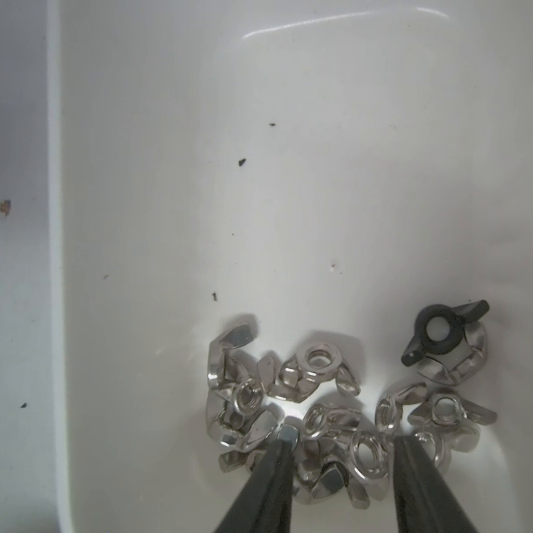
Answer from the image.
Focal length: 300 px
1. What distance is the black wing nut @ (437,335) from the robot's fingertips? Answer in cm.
6.8 cm
